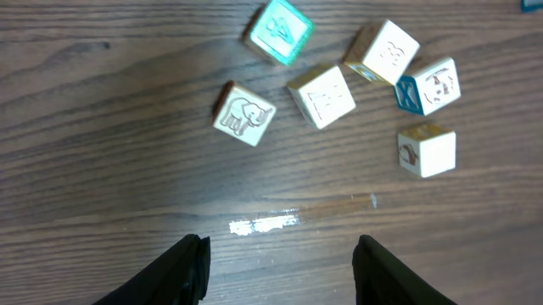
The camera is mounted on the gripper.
[request] If the elephant cube seen at (385, 47) were shoved to the left across the picture, would it head toward the middle or the edge?
A. the edge
B. the middle
[reply] B.
[request] To carry something from the elephant drawing seen at (246, 115) over to the elephant cube seen at (385, 47), which direction in the camera image does the arm travel, left or right?
A. right
B. left
[reply] A.
[request] To drag a selection box from the center of the elephant cube seen at (385, 47) to the center of the brown fruit-like drawing seen at (408, 155) in top-origin pixel coordinates, would the y displacement be positive or negative?
A. negative
B. positive
[reply] B.
[request] Turning the photo upside down by spinning it 180 degrees, on which side would the brown fruit-like drawing seen at (408, 155) appear, left or right?
A. left
B. right
[reply] A.
[request] Once the picture is rotated 180 degrees, which would have the smaller top-origin y pixel value, the elephant cube seen at (385, 47) or the brown fruit-like drawing seen at (408, 155)?
A. the elephant cube
B. the brown fruit-like drawing
[reply] B.
